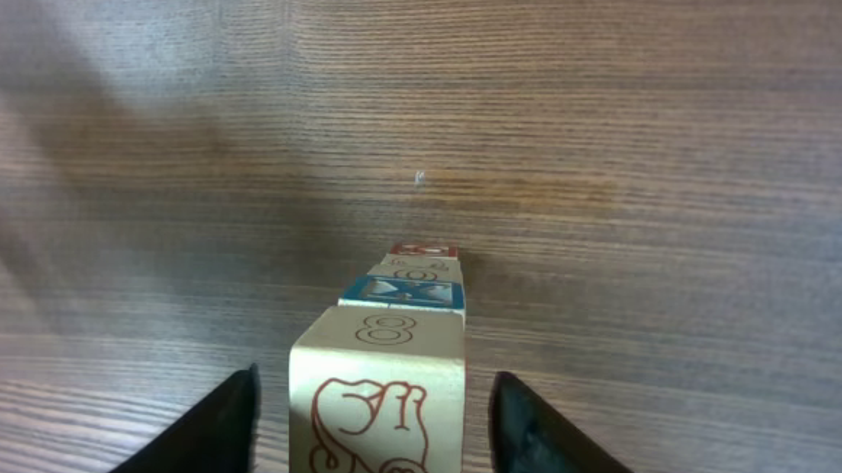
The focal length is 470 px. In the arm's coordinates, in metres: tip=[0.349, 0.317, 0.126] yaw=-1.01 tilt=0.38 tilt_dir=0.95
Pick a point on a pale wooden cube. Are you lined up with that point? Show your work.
Pale wooden cube: pixel (376, 364)
Where the gripper would land: (373, 393)
Gap right in the image ≈ 0.004 m
Gap up in the image ≈ 0.012 m
Image right, in the arm's axes = (cos(yaw), sin(yaw)) = (cos(-1.01), sin(-1.01)) = (0.532, -0.847)
Image up, in the arm's axes = (-sin(yaw), cos(yaw)) = (0.847, 0.532)
Move = gap right × image right + gap up × image up = 0.004 × (0.532, -0.847) + 0.012 × (0.847, 0.532) = (0.012, 0.003) m
New position = tip + move = (0.349, 0.317) + (0.012, 0.003) = (0.361, 0.320) m
Distance to move = √(0.012² + 0.003²) = 0.012 m
Lined up (within 0.02 m)? 0.012 < 0.02, so yes
